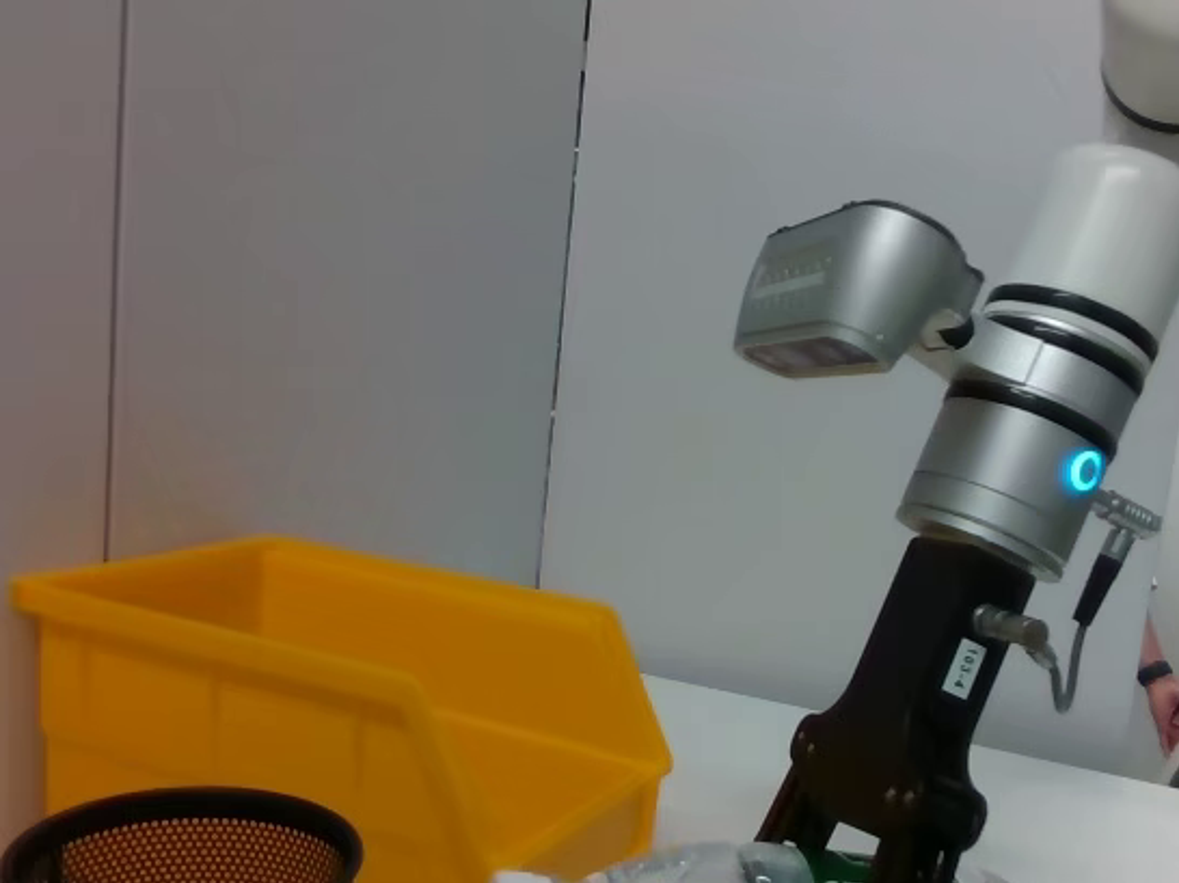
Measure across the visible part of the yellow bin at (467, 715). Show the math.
True span: about 23.8 cm
Edges: (41, 704), (650, 830)
Span in the image = sqrt((650 - 41)^2 + (830 - 704)^2) = 622 px
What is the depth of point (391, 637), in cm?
58.1
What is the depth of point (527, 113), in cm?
80.7
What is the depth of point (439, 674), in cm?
57.4
